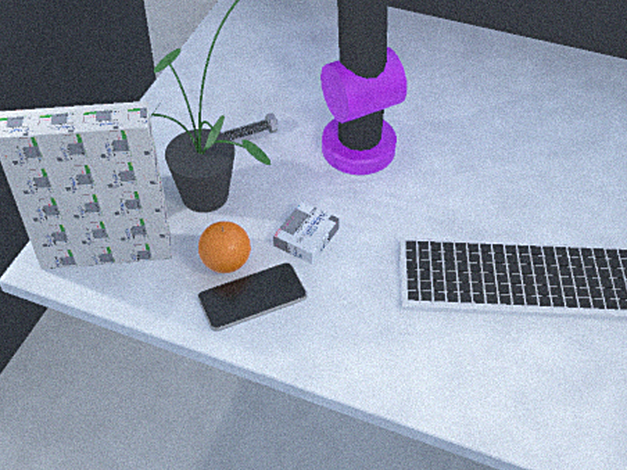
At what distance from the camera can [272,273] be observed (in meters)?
1.27

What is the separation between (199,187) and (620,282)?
0.65 m

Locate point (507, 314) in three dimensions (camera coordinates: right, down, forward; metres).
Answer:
(0.281, 0.115, 1.240)

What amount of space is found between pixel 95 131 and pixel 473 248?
1.946 ft

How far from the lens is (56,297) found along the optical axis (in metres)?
1.25

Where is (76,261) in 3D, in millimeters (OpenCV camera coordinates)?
(-361, 40, 1276)

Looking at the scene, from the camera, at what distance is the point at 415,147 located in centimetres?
146.5

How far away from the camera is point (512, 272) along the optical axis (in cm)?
127.2

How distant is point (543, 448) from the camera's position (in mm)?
1110

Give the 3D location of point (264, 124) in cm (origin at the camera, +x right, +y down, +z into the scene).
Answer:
(-8.6, -19.4, 146.7)

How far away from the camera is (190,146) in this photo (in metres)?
1.32

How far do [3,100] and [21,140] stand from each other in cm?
56.7

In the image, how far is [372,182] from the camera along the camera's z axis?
1411mm

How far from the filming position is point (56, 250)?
1.25m

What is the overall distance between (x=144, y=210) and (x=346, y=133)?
37.4 centimetres

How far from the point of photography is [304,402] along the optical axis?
1838mm

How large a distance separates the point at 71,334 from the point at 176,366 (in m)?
0.27
